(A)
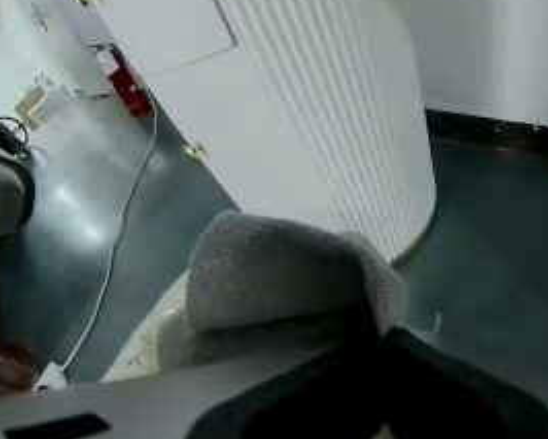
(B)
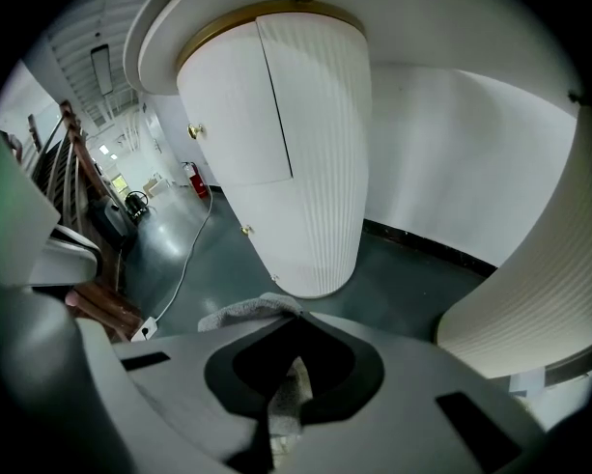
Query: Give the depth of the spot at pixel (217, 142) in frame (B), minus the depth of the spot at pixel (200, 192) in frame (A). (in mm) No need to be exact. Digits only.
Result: -864
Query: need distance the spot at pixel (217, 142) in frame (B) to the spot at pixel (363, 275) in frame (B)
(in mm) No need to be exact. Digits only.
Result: 649
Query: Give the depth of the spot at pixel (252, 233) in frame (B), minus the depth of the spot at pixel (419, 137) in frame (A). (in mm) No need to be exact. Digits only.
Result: -94
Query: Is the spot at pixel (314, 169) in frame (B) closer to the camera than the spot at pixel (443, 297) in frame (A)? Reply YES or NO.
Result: YES
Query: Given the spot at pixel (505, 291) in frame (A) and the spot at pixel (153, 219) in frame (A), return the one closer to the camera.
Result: spot at pixel (505, 291) in frame (A)
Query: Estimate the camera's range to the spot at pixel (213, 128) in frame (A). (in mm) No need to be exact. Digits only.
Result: 374
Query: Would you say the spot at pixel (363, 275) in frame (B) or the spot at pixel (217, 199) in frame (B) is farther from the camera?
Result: spot at pixel (217, 199) in frame (B)
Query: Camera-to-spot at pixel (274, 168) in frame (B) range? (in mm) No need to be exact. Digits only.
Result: 207
